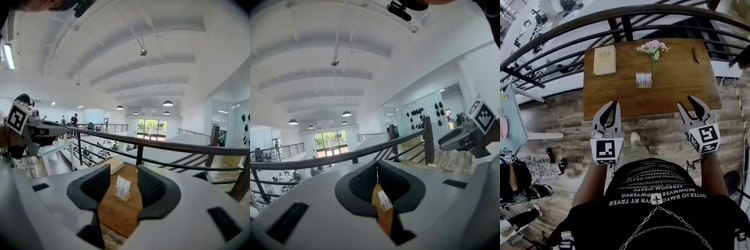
Measured from the camera, is point (164, 91) farther than the card stand at pixel (122, 188)? True or false? True.
Can you tell how far point (158, 96) is from the camera? Approx. 4.84 m.
Based on this photo, what's the distance between the card stand at pixel (122, 188) and point (164, 91)? Approx. 5.58 m.
More than 2 m between the camera and point (99, 82)? True or false? True.
Which is further off, point (185, 155) or point (148, 69)? Point (148, 69).
Depth estimate for point (141, 96), please. Approx. 5.37 m.
depth of point (119, 73) Approx. 3.22 m.
